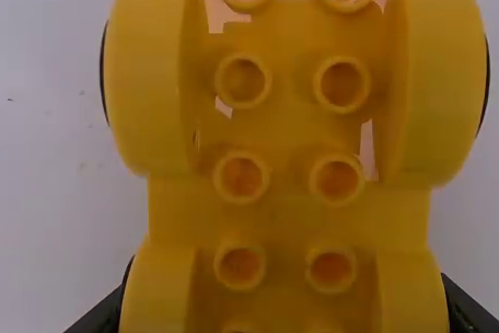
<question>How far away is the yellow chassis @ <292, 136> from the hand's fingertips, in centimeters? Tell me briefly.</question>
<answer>The separation between the fingertips and the yellow chassis @ <292, 136> measures 4.2 cm.</answer>
